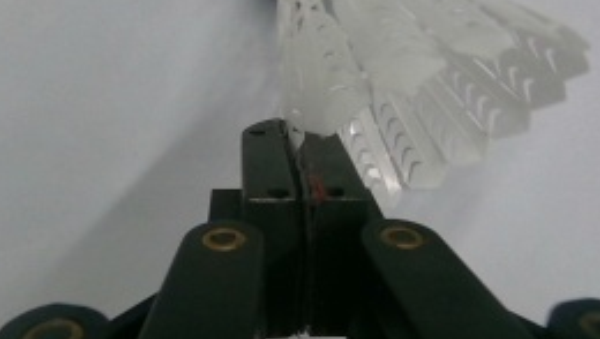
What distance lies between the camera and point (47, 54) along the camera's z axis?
0.117 metres

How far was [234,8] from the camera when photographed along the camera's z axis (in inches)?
5.19

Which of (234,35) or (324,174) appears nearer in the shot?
(324,174)

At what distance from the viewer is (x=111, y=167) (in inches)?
4.54

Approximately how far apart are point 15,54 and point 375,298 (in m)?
0.100

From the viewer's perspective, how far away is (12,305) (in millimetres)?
104

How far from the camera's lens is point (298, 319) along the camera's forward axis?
3.53 inches

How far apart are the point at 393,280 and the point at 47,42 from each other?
99 millimetres

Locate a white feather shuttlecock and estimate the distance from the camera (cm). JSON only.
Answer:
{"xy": [393, 44], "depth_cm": 10.5}

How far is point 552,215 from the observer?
5.69 inches

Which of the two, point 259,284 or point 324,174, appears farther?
point 324,174

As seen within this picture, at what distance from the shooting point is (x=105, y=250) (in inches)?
4.37

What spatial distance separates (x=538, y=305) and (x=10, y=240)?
5.28 inches

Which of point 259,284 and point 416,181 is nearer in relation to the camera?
point 259,284

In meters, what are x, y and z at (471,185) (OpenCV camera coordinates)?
(0.046, 0.005, 0.140)

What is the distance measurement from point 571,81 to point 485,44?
6.6 cm

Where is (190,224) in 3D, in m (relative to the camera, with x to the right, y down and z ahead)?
(-0.026, 0.013, 0.118)

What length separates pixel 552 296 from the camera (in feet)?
0.458
